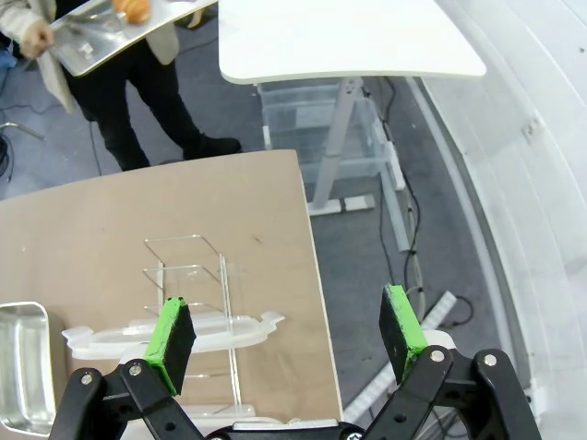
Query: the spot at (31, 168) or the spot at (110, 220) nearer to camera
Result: The spot at (110, 220)
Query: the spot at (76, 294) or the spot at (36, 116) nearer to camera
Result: The spot at (76, 294)
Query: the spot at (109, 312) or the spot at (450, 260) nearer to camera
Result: The spot at (109, 312)
